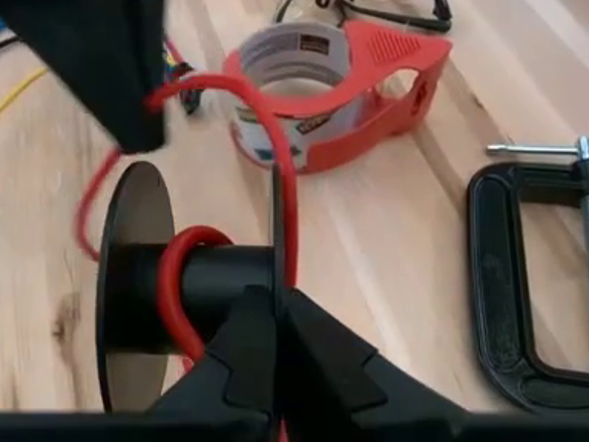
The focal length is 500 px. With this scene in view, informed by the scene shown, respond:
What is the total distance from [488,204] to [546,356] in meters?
0.089

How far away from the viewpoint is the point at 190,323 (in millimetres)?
118

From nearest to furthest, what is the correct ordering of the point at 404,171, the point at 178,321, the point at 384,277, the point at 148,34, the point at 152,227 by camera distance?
the point at 178,321
the point at 152,227
the point at 148,34
the point at 384,277
the point at 404,171

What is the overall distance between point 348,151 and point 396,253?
0.070 meters

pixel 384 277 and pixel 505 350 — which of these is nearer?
pixel 505 350

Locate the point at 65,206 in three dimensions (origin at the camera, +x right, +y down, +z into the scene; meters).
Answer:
(-0.149, -0.010, 0.303)

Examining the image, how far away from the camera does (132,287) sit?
0.392ft

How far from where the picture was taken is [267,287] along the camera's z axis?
114 mm

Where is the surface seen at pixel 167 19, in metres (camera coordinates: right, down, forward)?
(-0.105, -0.166, 0.397)

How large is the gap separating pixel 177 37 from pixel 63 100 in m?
0.103

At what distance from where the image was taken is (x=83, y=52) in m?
0.152

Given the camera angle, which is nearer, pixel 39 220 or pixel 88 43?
pixel 88 43

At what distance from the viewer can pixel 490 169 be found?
1.056ft

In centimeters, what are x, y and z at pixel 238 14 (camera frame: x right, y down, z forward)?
(-4.7, -16.9, 40.3)

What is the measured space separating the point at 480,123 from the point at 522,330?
5.92 inches

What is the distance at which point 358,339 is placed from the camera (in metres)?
0.080

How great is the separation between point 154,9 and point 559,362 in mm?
257

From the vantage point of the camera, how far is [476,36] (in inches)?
15.72

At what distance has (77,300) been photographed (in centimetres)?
27.2

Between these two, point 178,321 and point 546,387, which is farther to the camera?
point 546,387

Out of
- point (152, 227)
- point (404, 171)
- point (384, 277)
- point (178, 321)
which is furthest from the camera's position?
point (404, 171)

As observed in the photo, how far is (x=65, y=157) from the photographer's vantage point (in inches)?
12.71

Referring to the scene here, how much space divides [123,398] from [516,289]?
0.753 feet
